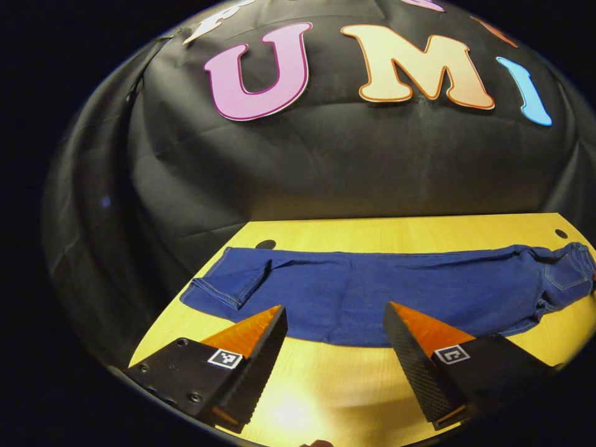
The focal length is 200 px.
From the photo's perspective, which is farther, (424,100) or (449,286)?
(424,100)

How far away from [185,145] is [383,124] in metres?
0.557

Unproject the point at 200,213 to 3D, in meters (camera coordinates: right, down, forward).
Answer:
(-0.330, -0.037, 0.609)

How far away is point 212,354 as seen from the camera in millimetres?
68

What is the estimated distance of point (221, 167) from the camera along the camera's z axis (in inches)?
20.66

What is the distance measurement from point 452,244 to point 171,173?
0.829 meters

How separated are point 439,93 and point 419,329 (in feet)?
1.585

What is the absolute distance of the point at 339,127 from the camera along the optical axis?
0.381 meters

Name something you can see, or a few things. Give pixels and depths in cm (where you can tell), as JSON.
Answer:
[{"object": "bench", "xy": [321, 384]}, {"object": "cuffs", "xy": [219, 292], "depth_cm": 35.1}, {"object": "jeans", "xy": [371, 292], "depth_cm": 28.3}, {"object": "waist", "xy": [569, 269]}]

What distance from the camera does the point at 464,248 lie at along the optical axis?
0.999ft

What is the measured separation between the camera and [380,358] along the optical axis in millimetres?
174

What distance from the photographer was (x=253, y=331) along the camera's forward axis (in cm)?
10.4

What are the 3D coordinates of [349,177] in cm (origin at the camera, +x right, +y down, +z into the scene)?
(11.8, -12.5, 44.7)

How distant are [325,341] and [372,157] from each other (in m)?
0.414

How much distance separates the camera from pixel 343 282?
1.050 feet

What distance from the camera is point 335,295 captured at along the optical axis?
299 millimetres

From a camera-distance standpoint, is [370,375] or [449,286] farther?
[449,286]
